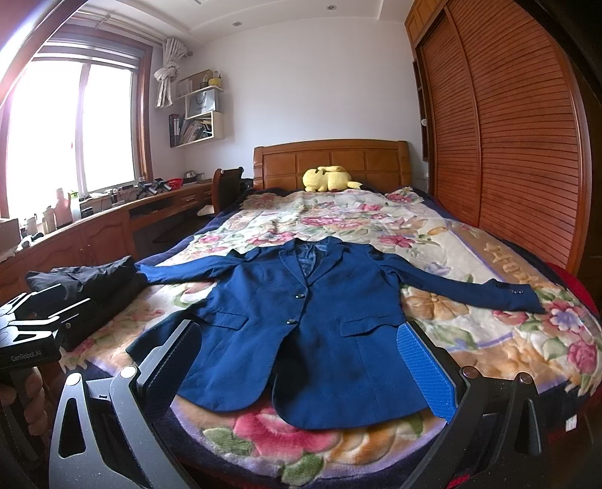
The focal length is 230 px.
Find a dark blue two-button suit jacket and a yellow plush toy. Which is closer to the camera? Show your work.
Dark blue two-button suit jacket: pixel (300, 318), depth ≈ 44.3 cm
Yellow plush toy: pixel (327, 179), depth ≈ 172.2 cm
Comparison: 44.3 < 172.2
Closer to the camera: dark blue two-button suit jacket
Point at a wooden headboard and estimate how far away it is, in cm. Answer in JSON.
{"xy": [379, 163], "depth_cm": 182.3}
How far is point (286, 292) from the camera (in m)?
0.533
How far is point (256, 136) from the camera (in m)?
2.025
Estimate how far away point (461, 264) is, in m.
0.569
